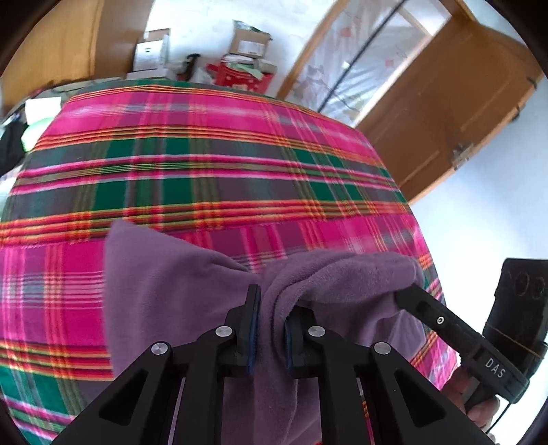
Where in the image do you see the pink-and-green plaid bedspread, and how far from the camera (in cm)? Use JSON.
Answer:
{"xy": [205, 154], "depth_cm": 25.1}

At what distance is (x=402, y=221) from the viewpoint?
0.40 meters

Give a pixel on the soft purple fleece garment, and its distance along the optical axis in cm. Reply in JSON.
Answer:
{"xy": [164, 291], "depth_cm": 12.6}

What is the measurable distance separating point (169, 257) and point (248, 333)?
0.297ft

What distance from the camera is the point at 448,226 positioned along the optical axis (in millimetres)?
987

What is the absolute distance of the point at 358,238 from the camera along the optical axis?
29.8cm

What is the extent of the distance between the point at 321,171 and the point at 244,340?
31.9 cm

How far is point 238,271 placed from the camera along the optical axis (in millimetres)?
164

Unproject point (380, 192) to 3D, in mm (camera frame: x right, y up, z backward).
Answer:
(233, 92, -408)

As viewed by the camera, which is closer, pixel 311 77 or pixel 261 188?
pixel 261 188

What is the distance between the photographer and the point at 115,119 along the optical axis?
0.702 ft

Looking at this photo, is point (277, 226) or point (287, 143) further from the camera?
point (287, 143)

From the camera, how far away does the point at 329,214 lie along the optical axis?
0.960 feet

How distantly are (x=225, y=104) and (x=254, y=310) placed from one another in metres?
0.37

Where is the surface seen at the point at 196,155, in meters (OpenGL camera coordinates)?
(-0.098, 0.102, -0.244)

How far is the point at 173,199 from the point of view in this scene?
0.667ft

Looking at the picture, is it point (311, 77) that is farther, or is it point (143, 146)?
point (311, 77)

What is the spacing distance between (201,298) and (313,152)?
1.054 feet

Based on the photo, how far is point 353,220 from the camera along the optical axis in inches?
12.25
